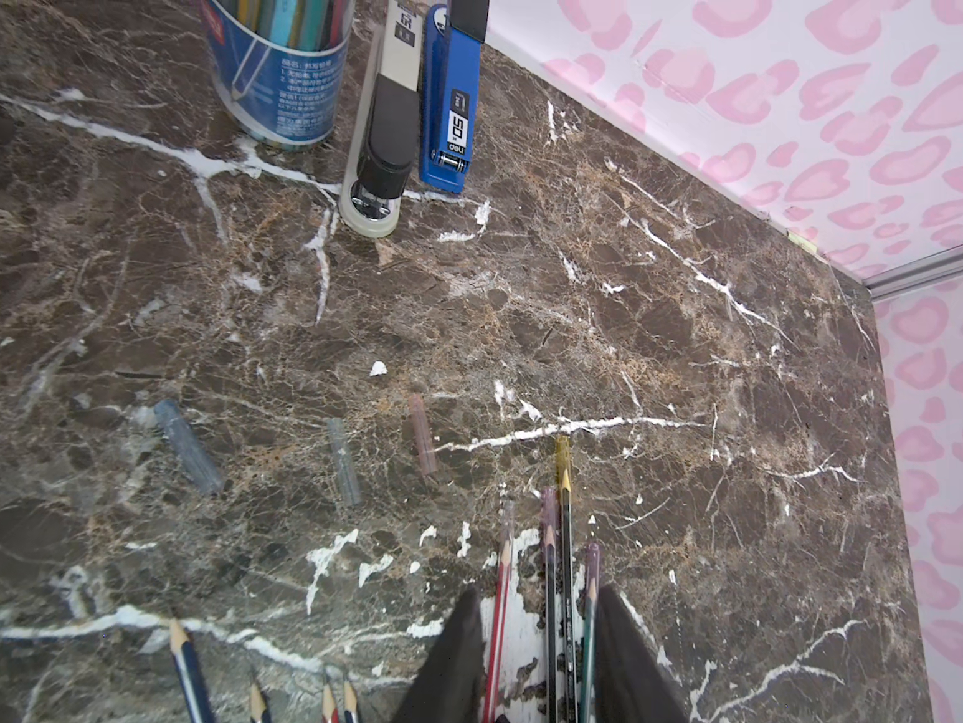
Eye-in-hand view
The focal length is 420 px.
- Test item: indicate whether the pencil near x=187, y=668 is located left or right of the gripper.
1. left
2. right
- 1.
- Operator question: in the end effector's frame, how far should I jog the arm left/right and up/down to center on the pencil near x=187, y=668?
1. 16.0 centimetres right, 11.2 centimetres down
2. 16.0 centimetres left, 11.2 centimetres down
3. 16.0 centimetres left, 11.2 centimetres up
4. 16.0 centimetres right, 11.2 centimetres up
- 2.
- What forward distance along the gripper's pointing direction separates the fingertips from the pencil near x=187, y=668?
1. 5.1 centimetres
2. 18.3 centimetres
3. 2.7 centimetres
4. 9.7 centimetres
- 1.
